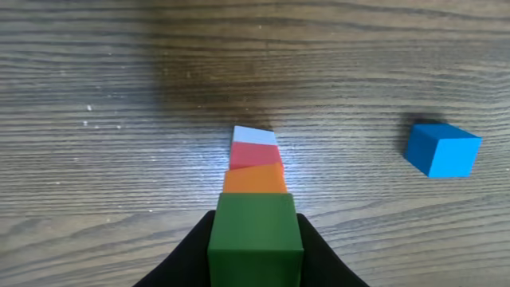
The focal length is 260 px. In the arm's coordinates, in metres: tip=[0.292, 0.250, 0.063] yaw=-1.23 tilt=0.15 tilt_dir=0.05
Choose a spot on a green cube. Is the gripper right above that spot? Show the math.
Green cube: pixel (255, 244)
Where the gripper would land: (254, 226)
Error right in the image ≈ -0.001 m
Error up in the image ≈ 0.012 m, after correcting for the viewing angle (in raw pixels, the point is below the landing spot)
Image right, in the arm's axes = (cos(yaw), sin(yaw)) = (cos(-1.23), sin(-1.23)) = (0.334, -0.942)
Image up, in the arm's axes = (-sin(yaw), cos(yaw)) = (0.942, 0.334)
Move = error right × image right + error up × image up = -0.001 × (0.334, -0.942) + 0.012 × (0.942, 0.334) = (0.011, 0.005) m
Goal = tip + move = (0.292, 0.250) + (0.011, 0.005) = (0.303, 0.255) m
Length of the move = √(0.011² + 0.005²) = 0.012 m
Lined up (within 0.02 m)? 0.012 < 0.02, so yes
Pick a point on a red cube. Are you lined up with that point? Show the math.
Red cube: pixel (254, 155)
Where the gripper would land: (254, 226)
Error right in the image ≈ 0.001 m
Error up in the image ≈ 0.014 m
Image right, in the arm's axes = (cos(yaw), sin(yaw)) = (cos(-1.23), sin(-1.23)) = (0.334, -0.942)
Image up, in the arm's axes = (-sin(yaw), cos(yaw)) = (0.942, 0.334)
Move = error right × image right + error up × image up = 0.001 × (0.334, -0.942) + 0.014 × (0.942, 0.334) = (0.014, 0.004) m
Goal = tip + move = (0.292, 0.250) + (0.014, 0.004) = (0.306, 0.254) m
Length of the move = √(0.014² + 0.004²) = 0.015 m
Lined up (within 0.02 m)? 0.015 < 0.02, so yes
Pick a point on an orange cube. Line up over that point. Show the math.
Orange cube: pixel (254, 179)
Where the gripper would land: (254, 226)
Error right in the image ≈ 0.001 m
Error up in the image ≈ 0.011 m
Image right, in the arm's axes = (cos(yaw), sin(yaw)) = (cos(-1.23), sin(-1.23)) = (0.334, -0.942)
Image up, in the arm's axes = (-sin(yaw), cos(yaw)) = (0.942, 0.334)
Move = error right × image right + error up × image up = 0.001 × (0.334, -0.942) + 0.011 × (0.942, 0.334) = (0.011, 0.003) m
Goal = tip + move = (0.292, 0.250) + (0.011, 0.003) = (0.303, 0.253) m
Length of the move = √(0.011² + 0.003²) = 0.011 m
Lined up already (within 0.02 m)? 0.011 < 0.02, so yes
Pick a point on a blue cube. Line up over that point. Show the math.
Blue cube: pixel (442, 149)
Where the gripper would land: (254, 226)
Error right in the image ≈ 0.111 m
Error up in the image ≈ 0.011 m
Image right, in the arm's axes = (cos(yaw), sin(yaw)) = (cos(-1.23), sin(-1.23)) = (0.334, -0.942)
Image up, in the arm's axes = (-sin(yaw), cos(yaw)) = (0.942, 0.334)
Move = error right × image right + error up × image up = 0.111 × (0.334, -0.942) + 0.011 × (0.942, 0.334) = (0.047, -0.101) m
Goal = tip + move = (0.292, 0.250) + (0.047, -0.101) = (0.339, 0.149) m
Length of the move = √(0.047² + (-0.101)²) = 0.111 m
Lined up already (within 0.02 m)? 0.111 ≥ 0.02, so no
